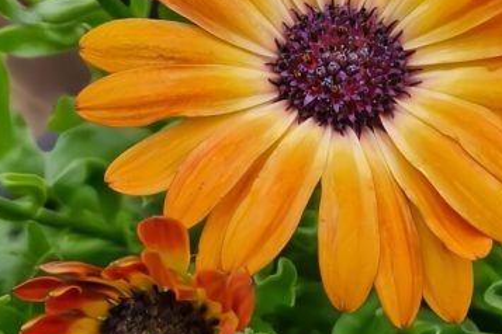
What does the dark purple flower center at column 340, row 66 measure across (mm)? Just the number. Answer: 17
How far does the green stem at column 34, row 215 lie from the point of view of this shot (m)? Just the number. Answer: 0.222
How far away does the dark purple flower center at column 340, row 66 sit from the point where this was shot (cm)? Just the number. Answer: 21.9
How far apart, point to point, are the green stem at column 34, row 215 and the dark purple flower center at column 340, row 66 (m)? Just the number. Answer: 0.047
